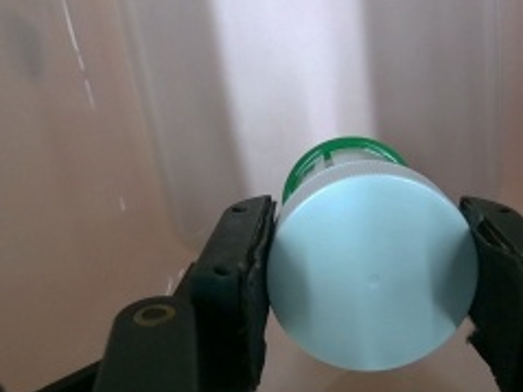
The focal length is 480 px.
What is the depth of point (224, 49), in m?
0.184
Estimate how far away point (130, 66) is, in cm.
18.5
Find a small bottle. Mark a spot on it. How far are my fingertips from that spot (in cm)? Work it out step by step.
Where the fingertips would meet: at (360, 230), depth ≈ 11.2 cm
Small bottle: at (368, 292), depth ≈ 8.3 cm
Ahead = object depth − fingertip depth = 8.3 − 11.2 = -2.9 cm
Right of the fingertips ≈ -0.1 cm
Down from the fingertips ≈ 0.9 cm
Straight-line distance = √(ahead² + right² + down²) = √((-2.9)² + (-0.1)² + 0.9²) = 3.0 cm
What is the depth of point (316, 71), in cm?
18.7
